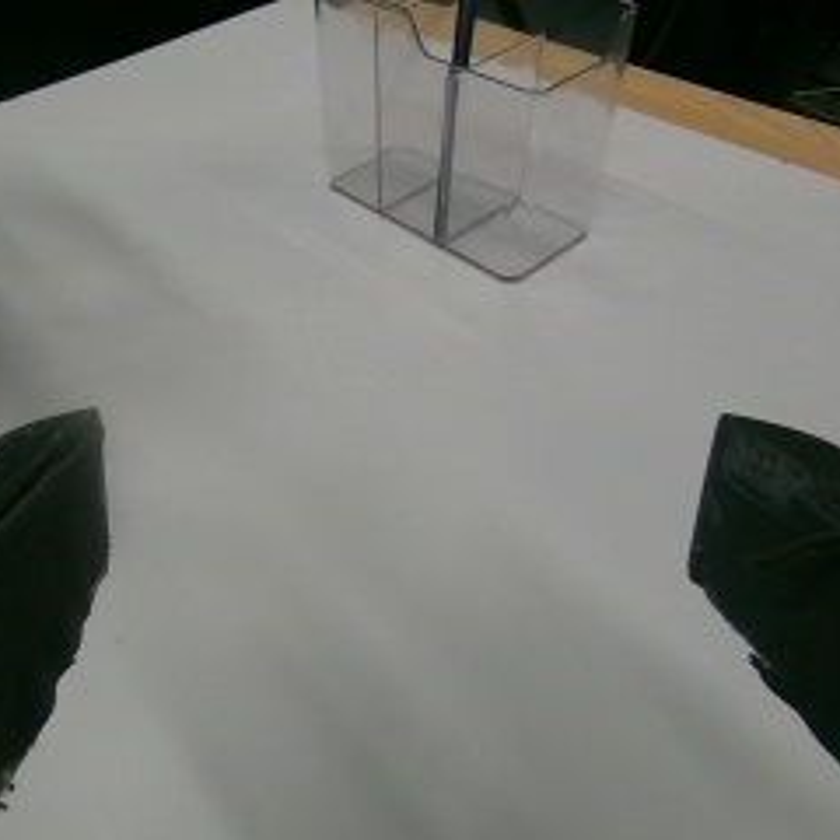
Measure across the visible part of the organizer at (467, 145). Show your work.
Real size ~ 13.3 cm
Edges: (327, 140), (607, 140)
Size in the image = 607 - 327 = 280 px
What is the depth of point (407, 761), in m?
0.201
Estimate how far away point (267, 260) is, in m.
0.358
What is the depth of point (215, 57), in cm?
52.9
